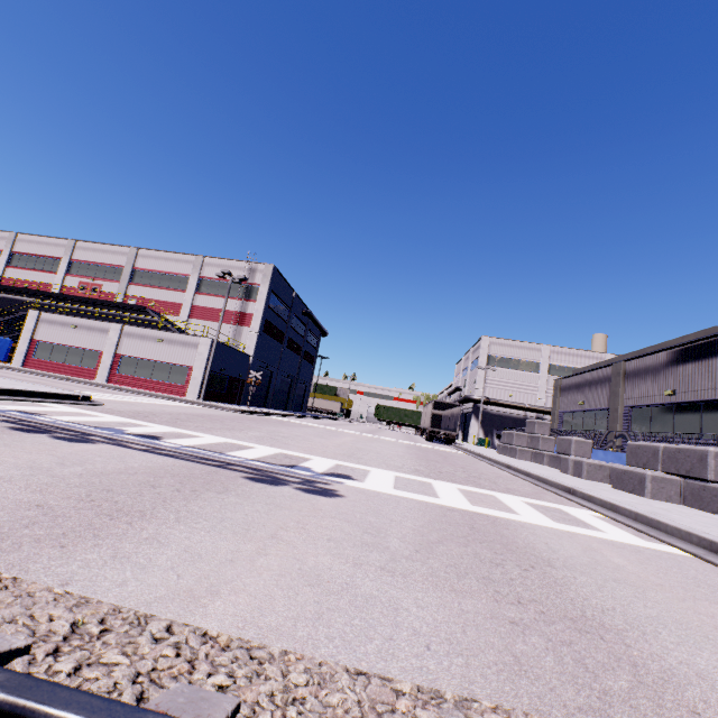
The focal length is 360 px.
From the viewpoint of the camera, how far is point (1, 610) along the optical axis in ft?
5.01

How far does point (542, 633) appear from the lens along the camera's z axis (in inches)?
93.0

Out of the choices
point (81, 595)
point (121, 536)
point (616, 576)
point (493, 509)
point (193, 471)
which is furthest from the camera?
point (493, 509)

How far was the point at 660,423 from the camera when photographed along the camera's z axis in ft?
54.4

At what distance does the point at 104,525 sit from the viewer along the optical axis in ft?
9.19

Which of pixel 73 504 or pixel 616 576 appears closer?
pixel 73 504

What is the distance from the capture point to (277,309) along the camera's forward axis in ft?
136

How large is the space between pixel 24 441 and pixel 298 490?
3.96 metres

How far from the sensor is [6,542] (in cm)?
229

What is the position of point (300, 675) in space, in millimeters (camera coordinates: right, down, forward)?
(-244, 1311, 1485)

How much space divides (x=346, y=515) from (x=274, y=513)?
0.89 meters

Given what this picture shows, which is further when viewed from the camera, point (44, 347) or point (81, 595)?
point (44, 347)

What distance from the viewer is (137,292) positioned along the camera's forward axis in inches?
1545

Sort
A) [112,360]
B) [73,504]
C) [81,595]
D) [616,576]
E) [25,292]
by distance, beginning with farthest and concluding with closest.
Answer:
[25,292]
[112,360]
[616,576]
[73,504]
[81,595]

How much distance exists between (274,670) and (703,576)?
569cm

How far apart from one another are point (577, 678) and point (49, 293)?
4850 cm

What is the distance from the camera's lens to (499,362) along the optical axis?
162ft

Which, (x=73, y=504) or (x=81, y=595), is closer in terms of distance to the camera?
(x=81, y=595)

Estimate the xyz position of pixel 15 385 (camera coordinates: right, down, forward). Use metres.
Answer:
(-10.47, 0.80, 10.93)

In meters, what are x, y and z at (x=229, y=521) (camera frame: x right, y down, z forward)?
(-1.22, 1.53, 3.39)

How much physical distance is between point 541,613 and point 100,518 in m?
3.50

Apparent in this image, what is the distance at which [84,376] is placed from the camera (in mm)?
29312

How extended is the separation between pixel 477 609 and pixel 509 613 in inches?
10.0
